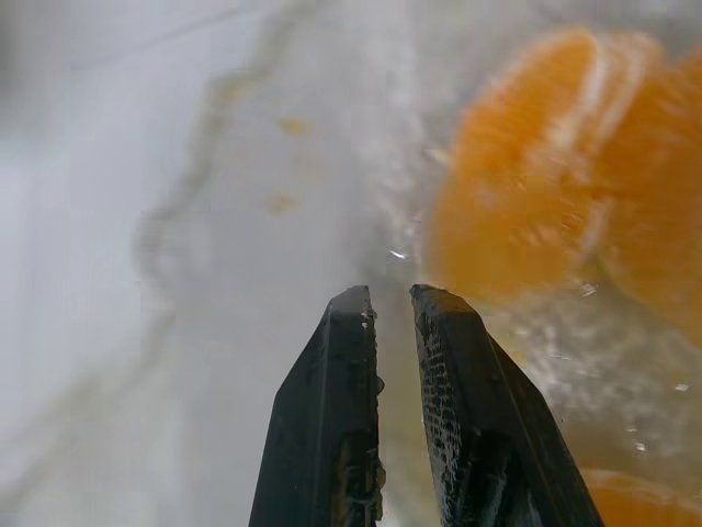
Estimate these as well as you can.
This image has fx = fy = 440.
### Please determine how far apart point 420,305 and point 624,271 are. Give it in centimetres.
5 cm

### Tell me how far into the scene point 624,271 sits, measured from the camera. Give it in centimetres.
10 cm

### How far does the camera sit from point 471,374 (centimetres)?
7 cm

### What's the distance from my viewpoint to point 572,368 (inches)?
4 in

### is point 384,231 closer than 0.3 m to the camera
yes

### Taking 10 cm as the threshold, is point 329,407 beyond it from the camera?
no

